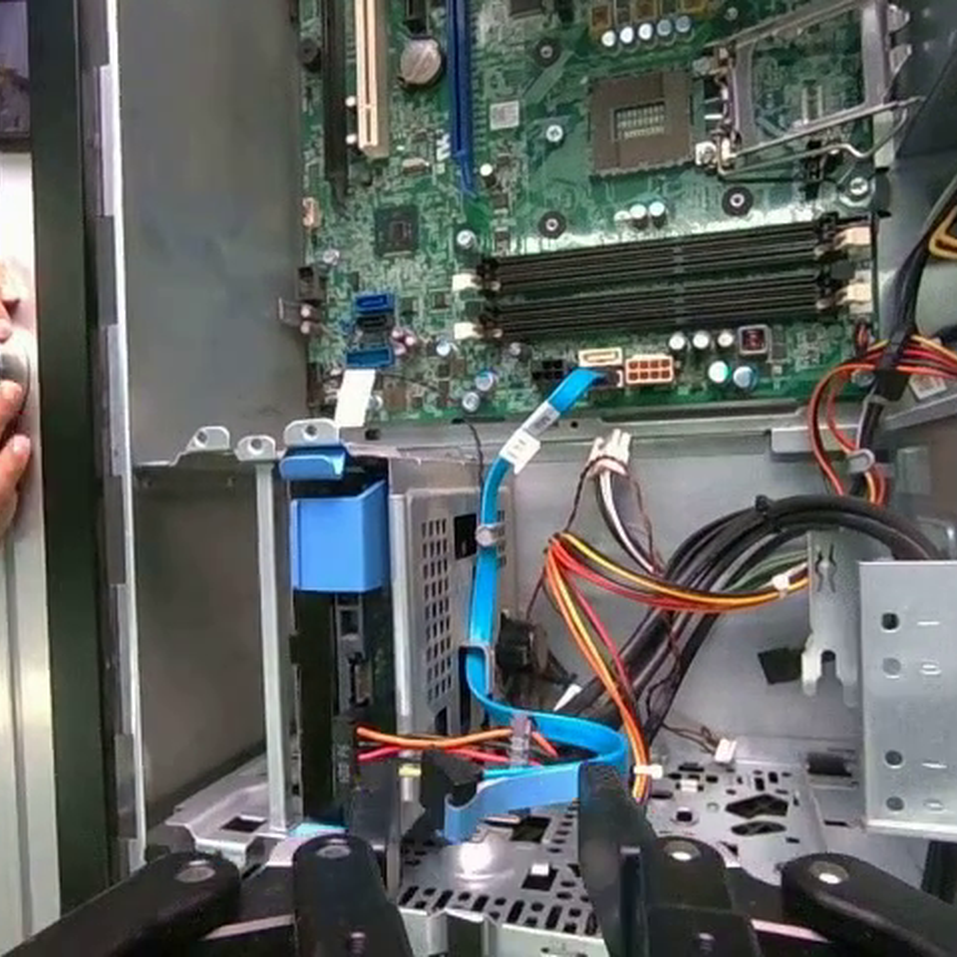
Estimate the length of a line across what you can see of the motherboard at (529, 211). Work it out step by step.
Real size ≈ 24.3 cm
Edge pixels: (304, 211), (872, 211)
Size in pixels = 872 - 304 = 568 px
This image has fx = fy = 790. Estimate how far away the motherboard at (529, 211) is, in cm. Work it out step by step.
Depth = focal length * real size / size in pixels = 790 * 24.3 / 568 = 33.8 cm
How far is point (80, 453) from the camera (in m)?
0.229
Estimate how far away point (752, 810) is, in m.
0.286
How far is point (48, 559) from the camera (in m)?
0.233
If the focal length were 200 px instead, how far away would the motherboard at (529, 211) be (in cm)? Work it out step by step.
Depth = focal length * real size / size in pixels = 200 * 24.3 / 568 = 8.6 cm
